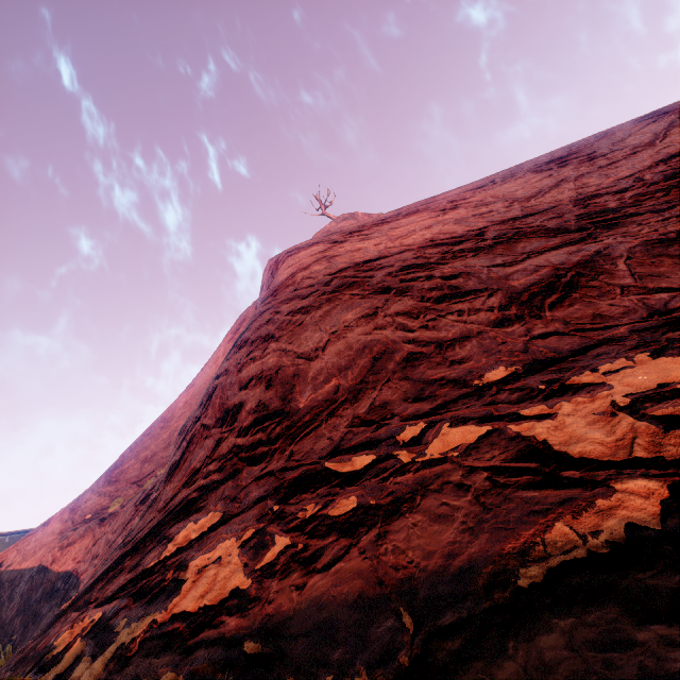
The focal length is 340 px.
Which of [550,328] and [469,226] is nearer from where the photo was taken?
[550,328]

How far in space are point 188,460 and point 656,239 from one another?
6651 mm

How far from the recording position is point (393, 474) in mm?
2219

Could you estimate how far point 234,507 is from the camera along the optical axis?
2.95 m

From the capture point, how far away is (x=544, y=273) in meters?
4.14

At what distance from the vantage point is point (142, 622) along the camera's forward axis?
2.05 meters

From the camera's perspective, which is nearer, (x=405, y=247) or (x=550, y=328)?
(x=550, y=328)

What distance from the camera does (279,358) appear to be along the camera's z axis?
16.9 feet

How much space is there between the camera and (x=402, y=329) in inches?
173

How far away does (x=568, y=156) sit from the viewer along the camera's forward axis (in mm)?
9445

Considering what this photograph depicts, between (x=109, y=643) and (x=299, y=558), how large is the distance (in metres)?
1.34

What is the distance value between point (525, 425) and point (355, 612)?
1.41m

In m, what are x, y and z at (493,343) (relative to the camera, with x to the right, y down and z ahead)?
(1.57, 0.04, 3.47)

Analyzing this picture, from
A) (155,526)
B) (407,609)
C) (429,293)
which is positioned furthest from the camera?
(429,293)

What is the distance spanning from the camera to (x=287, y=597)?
5.35ft

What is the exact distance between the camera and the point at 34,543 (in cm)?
1530

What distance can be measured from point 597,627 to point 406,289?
4.45 meters

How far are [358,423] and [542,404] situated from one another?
1.61 m

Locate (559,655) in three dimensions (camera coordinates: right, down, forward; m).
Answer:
(0.60, 0.87, 0.94)

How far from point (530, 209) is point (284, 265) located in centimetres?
619

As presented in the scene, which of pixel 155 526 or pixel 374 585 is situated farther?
pixel 155 526

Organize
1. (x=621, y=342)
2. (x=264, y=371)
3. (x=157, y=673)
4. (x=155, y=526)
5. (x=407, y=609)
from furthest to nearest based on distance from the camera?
1. (x=264, y=371)
2. (x=155, y=526)
3. (x=621, y=342)
4. (x=157, y=673)
5. (x=407, y=609)

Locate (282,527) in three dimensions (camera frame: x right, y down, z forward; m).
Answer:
(-0.38, 1.24, 2.24)
